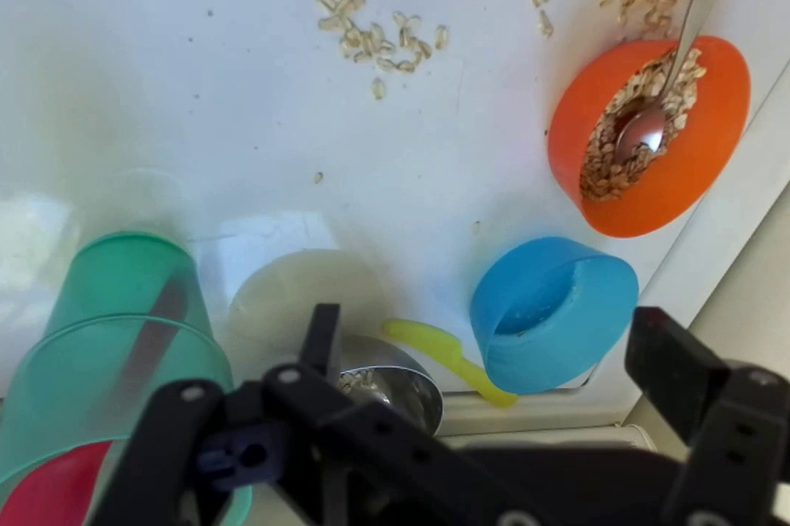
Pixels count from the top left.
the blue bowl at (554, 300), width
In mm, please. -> About 113 millimetres
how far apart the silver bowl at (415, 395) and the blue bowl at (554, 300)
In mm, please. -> About 140 millimetres
